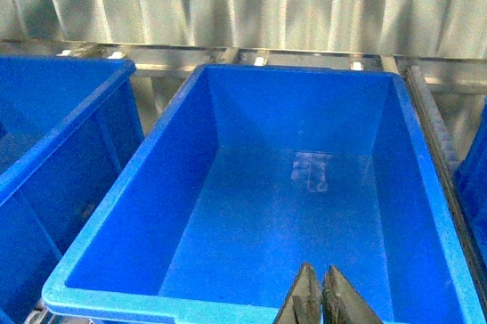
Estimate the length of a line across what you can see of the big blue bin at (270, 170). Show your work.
Real size ~ 37.3 cm
Edges: (81, 232), (445, 203)
Size in pixels = sqrt((445 - 81)**2 + (232 - 203)**2) = 365 px
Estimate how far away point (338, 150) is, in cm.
74.4
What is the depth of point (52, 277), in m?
0.296
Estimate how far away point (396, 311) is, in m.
0.448
